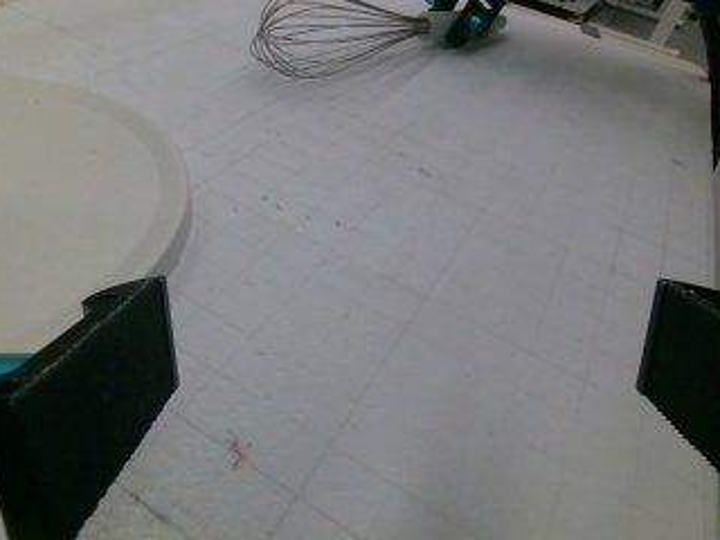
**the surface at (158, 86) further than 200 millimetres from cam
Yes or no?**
yes

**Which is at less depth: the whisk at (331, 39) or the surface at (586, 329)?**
the surface at (586, 329)

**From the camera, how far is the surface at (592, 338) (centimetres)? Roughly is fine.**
21 centimetres

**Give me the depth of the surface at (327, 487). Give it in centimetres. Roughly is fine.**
15 centimetres

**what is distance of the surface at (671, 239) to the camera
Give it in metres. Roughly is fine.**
0.27 metres

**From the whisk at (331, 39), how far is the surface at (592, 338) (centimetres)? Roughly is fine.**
33 centimetres

